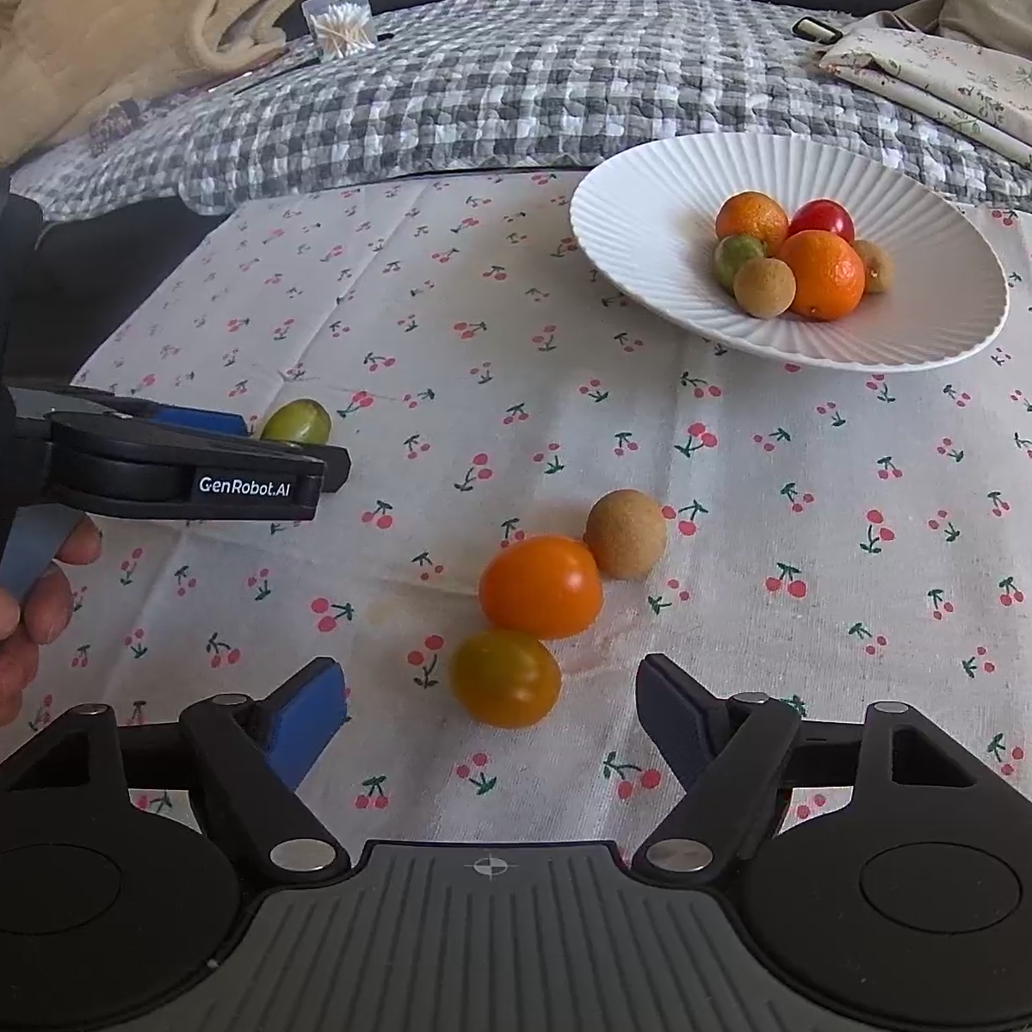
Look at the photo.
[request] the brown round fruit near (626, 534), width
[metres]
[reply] 0.027 m
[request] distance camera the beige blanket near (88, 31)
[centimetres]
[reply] 68.9 cm
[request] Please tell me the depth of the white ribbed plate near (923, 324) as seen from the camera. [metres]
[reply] 0.224 m
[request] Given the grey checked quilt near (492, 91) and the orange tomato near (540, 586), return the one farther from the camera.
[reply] the grey checked quilt
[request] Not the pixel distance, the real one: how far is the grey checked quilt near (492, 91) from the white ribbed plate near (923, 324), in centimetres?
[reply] 34.2 cm
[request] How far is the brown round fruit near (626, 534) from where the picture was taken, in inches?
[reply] 7.9 in
